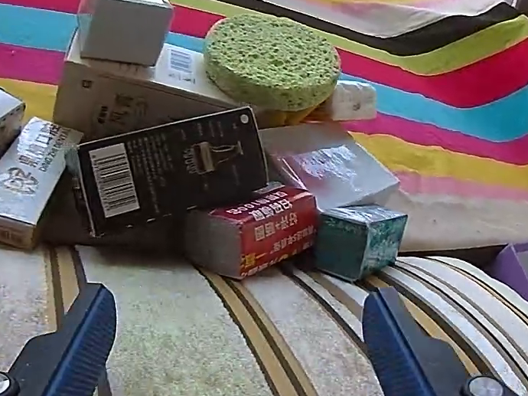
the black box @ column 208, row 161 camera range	208 mm.
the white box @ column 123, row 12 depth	220 mm.
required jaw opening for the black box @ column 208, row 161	38 mm.
